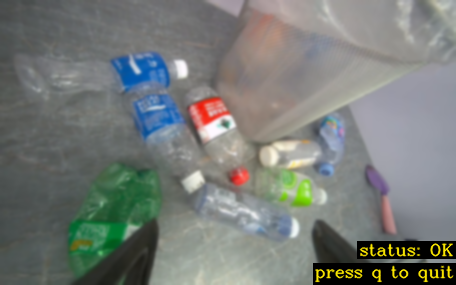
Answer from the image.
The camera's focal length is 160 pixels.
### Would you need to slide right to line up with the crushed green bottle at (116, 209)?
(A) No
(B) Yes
A

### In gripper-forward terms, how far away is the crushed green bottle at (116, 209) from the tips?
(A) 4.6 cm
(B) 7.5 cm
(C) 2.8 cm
B

